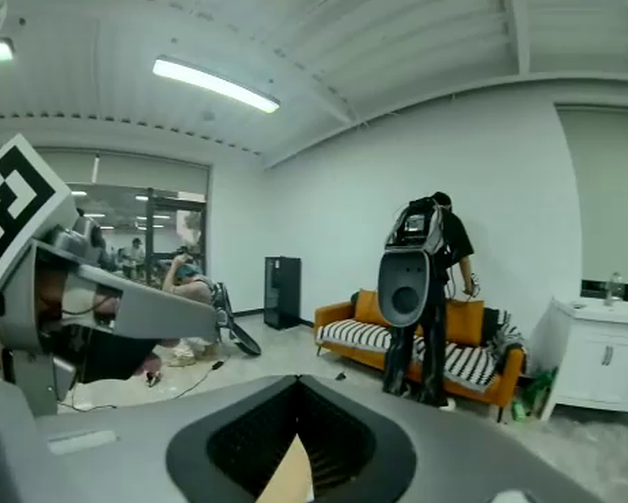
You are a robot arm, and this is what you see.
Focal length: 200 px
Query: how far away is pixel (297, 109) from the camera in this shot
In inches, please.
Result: Approx. 91.8 in.
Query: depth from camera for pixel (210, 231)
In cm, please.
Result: Approx. 301.8 cm.
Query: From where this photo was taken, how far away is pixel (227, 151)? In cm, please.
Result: Approx. 318.5 cm.
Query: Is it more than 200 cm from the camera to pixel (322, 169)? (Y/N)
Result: Y.
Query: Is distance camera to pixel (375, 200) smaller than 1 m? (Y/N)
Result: N.
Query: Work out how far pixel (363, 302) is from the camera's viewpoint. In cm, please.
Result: Approx. 203.1 cm.
